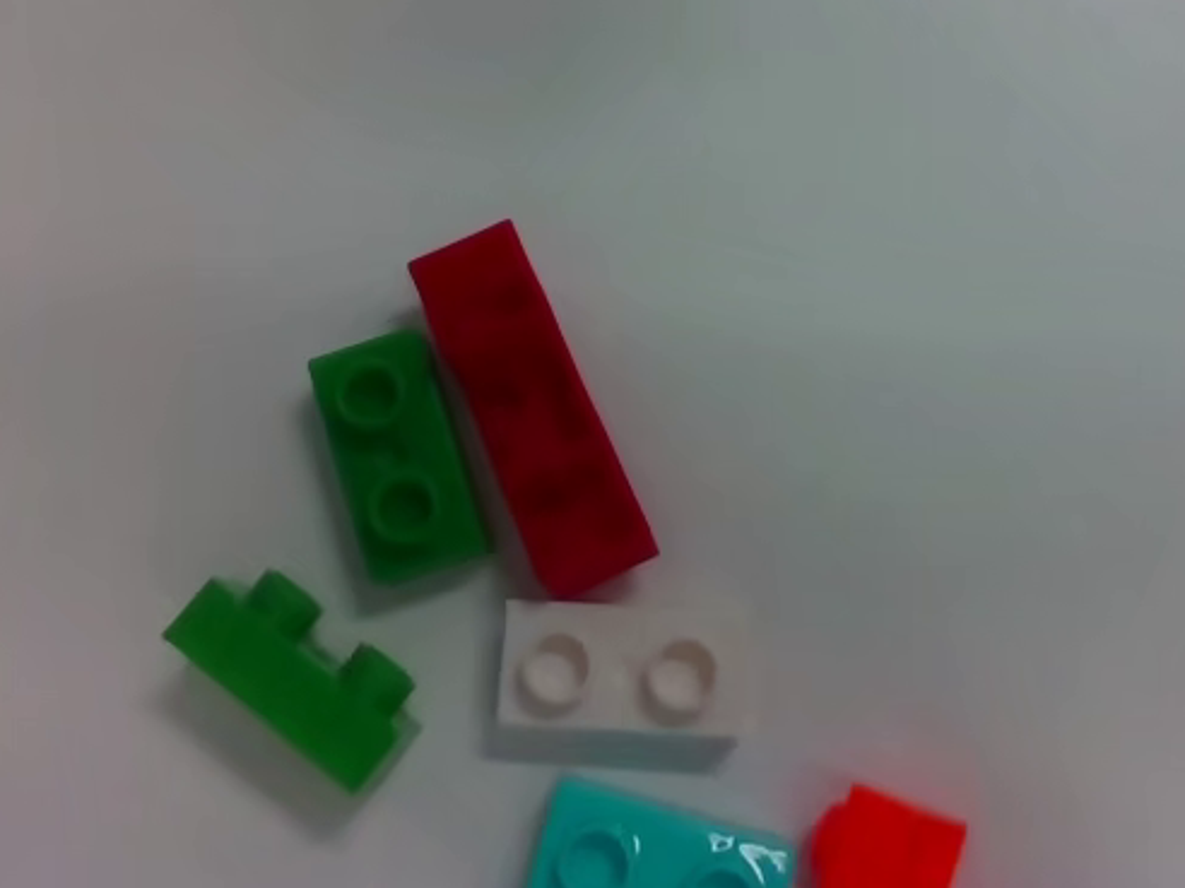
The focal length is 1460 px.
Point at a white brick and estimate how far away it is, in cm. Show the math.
Position in the image: (612, 677)
Edges: (500, 666), (753, 680)
Apparent span = sqrt((753 - 500)**2 + (680 - 666)**2) = 253 px
Real span ~ 3.1 cm
Depth = focal length * real span / apparent span = 1460 * 3.1 / 253 = 17.9 cm
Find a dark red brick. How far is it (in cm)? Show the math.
Position in the image: (531, 410)
Edges: (457, 243), (605, 580)
Apparent span = sqrt((605 - 457)**2 + (580 - 243)**2) = 368 px
Real span ~ 4.8 cm
Depth = focal length * real span / apparent span = 1460 * 4.8 / 368 = 19.0 cm
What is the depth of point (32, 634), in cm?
19.2
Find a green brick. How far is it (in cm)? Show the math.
Position in the image: (396, 456)
Edges: (361, 344), (433, 571)
Apparent span = sqrt((433 - 361)**2 + (571 - 344)**2) = 238 px
Real span ~ 3.0 cm
Depth = focal length * real span / apparent span = 1460 * 3.0 / 238 = 18.4 cm
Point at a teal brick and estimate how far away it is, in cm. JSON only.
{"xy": [658, 857], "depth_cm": 17.7}
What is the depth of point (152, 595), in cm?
19.2
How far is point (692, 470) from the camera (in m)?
0.194
